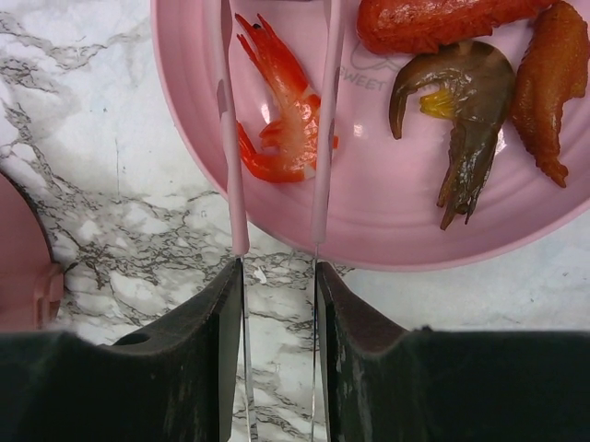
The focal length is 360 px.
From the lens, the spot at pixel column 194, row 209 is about 0.199 m away.
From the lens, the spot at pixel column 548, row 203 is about 0.139 m away.
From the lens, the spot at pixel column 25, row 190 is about 0.225 m away.
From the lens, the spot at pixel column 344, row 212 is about 0.171 m away.
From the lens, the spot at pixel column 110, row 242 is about 0.218 m away.
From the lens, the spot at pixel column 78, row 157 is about 0.209 m away.
